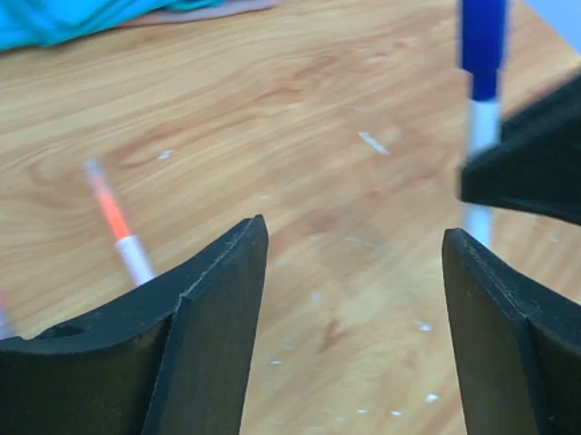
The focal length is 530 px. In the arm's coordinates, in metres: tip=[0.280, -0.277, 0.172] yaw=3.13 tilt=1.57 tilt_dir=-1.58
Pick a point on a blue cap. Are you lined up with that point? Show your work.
Blue cap: pixel (482, 4)
Spot straight below the gripper: (226, 389)
Error right in the picture: about 0.007 m
Error up in the picture: about 0.033 m
Picture right, in the arm's axes = (cos(yaw), sin(yaw)) = (cos(3.13), sin(3.13)) = (-1.000, 0.012)
Picture up, in the arm's axes = (-sin(yaw), cos(yaw)) = (-0.012, -1.000)
Move = error right * picture right + error up * picture up = 0.007 * (-1.000, 0.012) + 0.033 * (-0.012, -1.000) = (-0.007, -0.033) m
Goal = tip + move = (0.280, -0.277) + (-0.007, -0.033) = (0.273, -0.310) m
Distance to move = sqrt((-0.007)^2 + (-0.033)^2) = 0.034 m
Lined up (within 0.02 m)? 0.034 >= 0.02, so no
